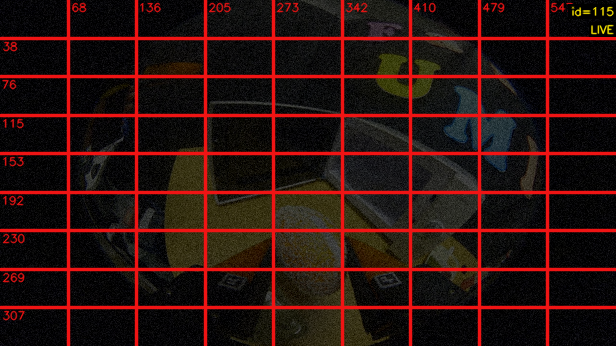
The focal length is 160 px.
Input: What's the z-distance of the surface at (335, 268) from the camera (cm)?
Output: Approximately 9.7 centimetres.
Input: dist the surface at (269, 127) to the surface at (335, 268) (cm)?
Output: About 28.8 centimetres apart.
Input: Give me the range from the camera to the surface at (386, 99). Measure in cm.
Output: It's roughly 60.0 centimetres from the lens.
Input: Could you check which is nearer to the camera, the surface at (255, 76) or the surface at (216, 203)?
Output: Should be the surface at (216, 203).
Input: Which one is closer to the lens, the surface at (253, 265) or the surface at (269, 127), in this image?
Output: I'd say the surface at (253, 265).
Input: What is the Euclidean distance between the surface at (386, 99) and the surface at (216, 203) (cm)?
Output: The distance is about 83.2 centimetres.
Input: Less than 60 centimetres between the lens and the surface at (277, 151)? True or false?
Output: true
